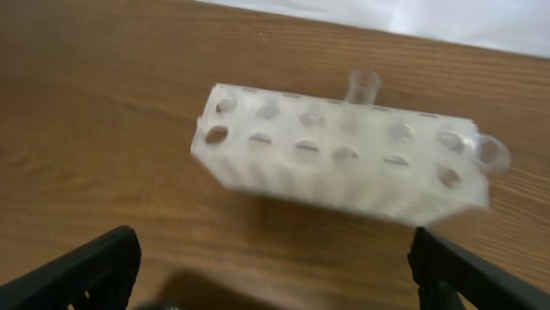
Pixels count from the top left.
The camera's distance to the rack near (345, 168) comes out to 17.5cm.
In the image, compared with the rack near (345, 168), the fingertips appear lower.
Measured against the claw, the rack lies right.
